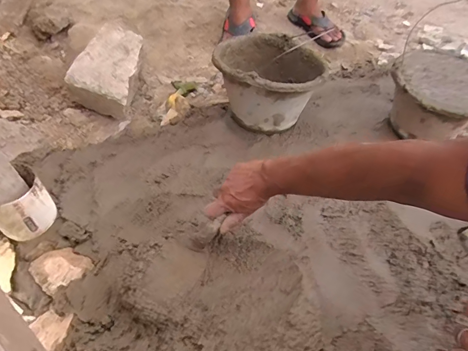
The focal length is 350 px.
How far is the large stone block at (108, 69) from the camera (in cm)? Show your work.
Edge pixels: (128, 25), (88, 109)
Physical size: about 21.9 cm
Size in pixels = sqrt((128 - 88)^2 + (109 - 25)^2) = 93 px
Distance = focal length * physical size / size in pixels = 350 * 21.9 / 93 = 82.4 cm
